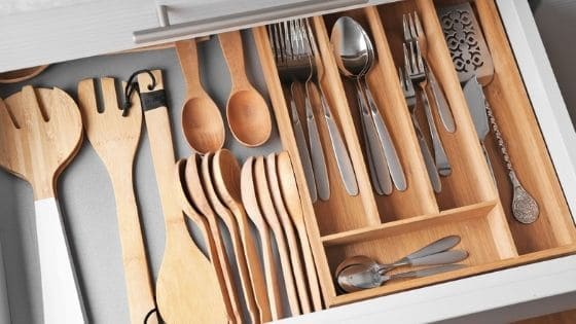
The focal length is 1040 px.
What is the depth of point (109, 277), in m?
1.07
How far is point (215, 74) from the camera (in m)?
1.16
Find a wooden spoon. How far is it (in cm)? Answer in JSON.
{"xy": [264, 238], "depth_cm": 106.5}
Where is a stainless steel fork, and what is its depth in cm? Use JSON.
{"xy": [288, 81], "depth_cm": 113.7}
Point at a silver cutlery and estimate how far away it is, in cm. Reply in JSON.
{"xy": [328, 117], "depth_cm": 112.1}
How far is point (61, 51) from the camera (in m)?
1.04
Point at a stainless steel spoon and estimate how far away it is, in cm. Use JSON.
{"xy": [369, 113], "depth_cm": 112.7}
